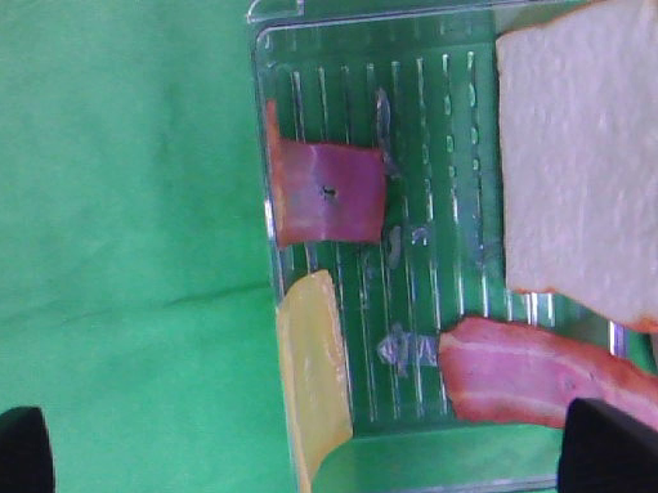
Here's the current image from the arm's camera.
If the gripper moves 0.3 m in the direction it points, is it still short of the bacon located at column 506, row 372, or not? No.
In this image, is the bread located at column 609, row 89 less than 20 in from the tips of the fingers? Yes.
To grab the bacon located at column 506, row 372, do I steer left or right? Right, judging by the image.
